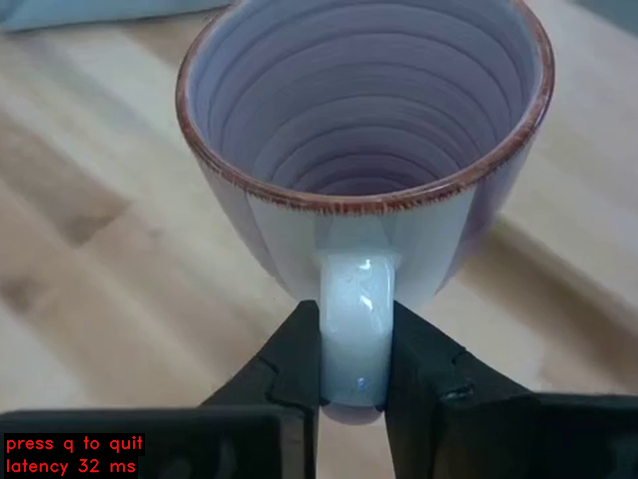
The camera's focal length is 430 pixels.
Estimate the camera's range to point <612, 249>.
8.7 in
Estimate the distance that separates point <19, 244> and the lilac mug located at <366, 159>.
7.8 in
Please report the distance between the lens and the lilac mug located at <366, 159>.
6.2 in
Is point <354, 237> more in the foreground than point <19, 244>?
Yep
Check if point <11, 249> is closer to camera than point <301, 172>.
Nope
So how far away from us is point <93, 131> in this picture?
10.6 in
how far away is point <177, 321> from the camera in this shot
8.7 in
